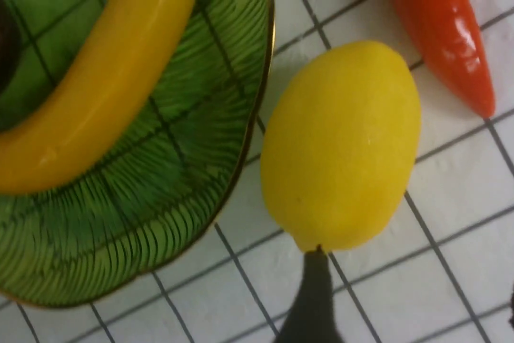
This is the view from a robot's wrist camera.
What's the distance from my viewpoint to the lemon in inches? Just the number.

7

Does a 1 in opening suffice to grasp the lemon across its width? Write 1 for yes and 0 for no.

0

